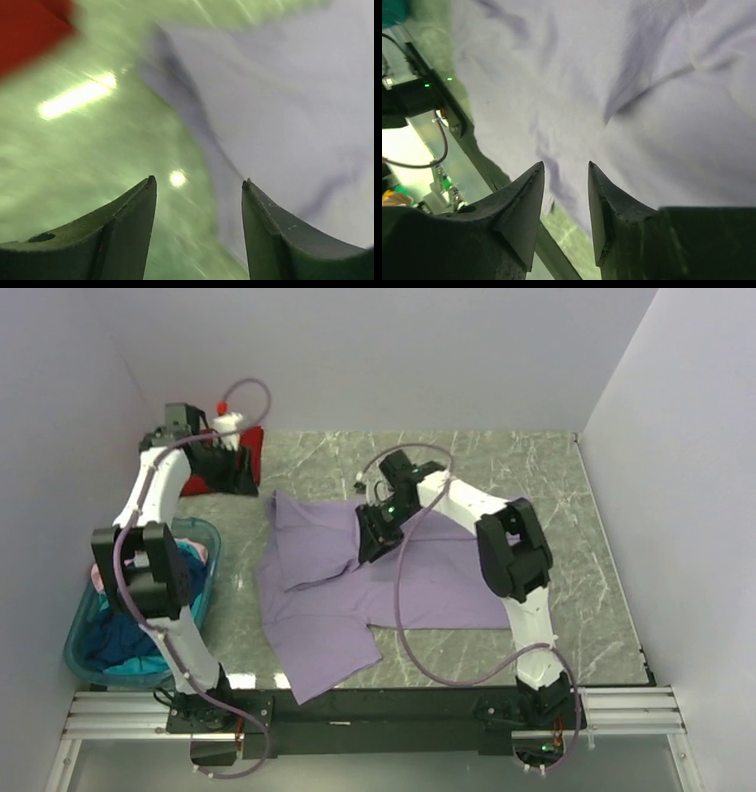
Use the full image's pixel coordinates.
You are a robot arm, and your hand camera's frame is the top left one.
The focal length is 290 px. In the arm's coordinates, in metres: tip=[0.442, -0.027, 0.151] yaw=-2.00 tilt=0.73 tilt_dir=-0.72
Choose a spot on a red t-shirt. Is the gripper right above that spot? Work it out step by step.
Red t-shirt: pixel (9, 15)
Where the gripper would land: (170, 143)
Offset right in the image ≈ -0.115 m
Offset up in the image ≈ 0.100 m
Image right, in the arm's axes = (cos(yaw), sin(yaw)) = (cos(-2.00), sin(-2.00)) = (-0.416, -0.909)
Image up, in the arm's axes = (-sin(yaw), cos(yaw)) = (0.909, -0.416)
Move = offset right · image right + offset up · image up = -0.115 · (-0.416, -0.909) + 0.100 · (0.909, -0.416) = (0.139, 0.063) m
Target = tip + move = (0.442, -0.027) + (0.139, 0.063) = (0.581, 0.036) m
Distance to move = √(0.139² + 0.063²) = 0.153 m
Lined up (within 0.02 m)? 0.153 ≥ 0.02, so no
